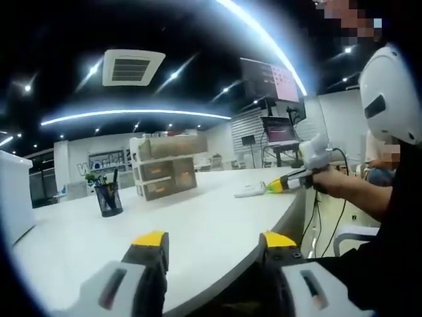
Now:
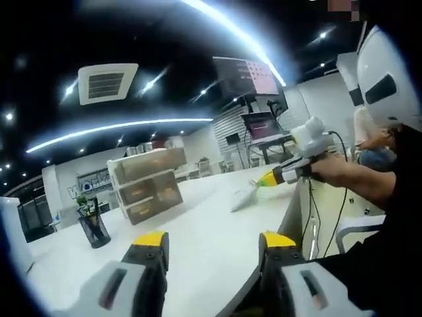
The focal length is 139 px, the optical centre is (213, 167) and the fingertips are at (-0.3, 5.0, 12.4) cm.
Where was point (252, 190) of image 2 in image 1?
[260, 190]
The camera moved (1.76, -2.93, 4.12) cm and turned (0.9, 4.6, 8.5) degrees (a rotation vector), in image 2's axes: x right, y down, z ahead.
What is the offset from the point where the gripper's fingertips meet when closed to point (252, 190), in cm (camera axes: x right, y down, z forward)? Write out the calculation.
In image 1: (260, 190)
Lens distortion: small
With the camera's turn undone = (260, 190) rotated by (-0.9, -4.6, -8.5) degrees = (251, 185)
Shift in y = 185 - 190 = -5 px, too small to triangulate
Depth by eye ≈ 31.7 cm
Right of the camera ≈ 9.1 cm
Down from the camera ≈ 5.5 cm
From the fingertips = (right, down, depth) - fingertips = (9.1, 5.5, 31.7) - (-0.3, 5.0, 12.4) = (9.4, 0.5, 19.3) cm
Would closing now pinch that exact spot? no
